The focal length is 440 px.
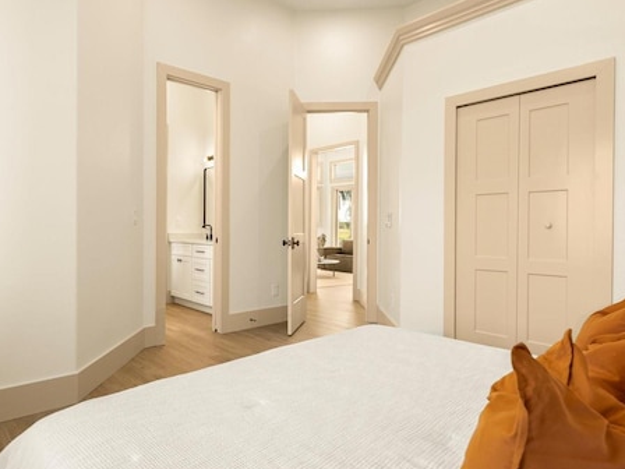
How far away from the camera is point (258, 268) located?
4365 millimetres

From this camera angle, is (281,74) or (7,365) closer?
(7,365)

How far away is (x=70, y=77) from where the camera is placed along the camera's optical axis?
236 cm

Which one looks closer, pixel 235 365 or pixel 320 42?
pixel 235 365

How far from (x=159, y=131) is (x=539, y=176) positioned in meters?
2.80

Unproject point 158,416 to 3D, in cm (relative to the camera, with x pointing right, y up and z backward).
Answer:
(-37, -43, -102)

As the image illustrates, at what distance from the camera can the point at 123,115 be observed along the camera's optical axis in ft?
10.0

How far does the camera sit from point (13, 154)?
85.5 inches

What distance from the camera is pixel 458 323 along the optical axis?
3.33 meters

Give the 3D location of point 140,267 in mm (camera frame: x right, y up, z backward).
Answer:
(-1386, -263, -3396)

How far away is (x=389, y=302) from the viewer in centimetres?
419

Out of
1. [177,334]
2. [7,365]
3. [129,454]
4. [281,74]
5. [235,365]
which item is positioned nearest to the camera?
[129,454]

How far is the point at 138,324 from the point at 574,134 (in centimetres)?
326

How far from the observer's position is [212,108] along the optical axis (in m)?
5.97

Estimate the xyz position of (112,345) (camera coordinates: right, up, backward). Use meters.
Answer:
(-1.38, -0.76, -2.91)

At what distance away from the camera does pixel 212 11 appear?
3.93 meters

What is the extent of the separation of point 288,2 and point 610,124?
3307 mm

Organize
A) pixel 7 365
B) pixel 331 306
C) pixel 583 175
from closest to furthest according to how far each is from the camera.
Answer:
pixel 7 365 < pixel 583 175 < pixel 331 306

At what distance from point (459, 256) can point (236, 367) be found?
2.34m

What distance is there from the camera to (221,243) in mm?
3996

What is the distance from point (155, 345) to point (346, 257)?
6463 millimetres

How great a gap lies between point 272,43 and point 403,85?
1652 mm

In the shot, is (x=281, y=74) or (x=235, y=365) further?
(x=281, y=74)
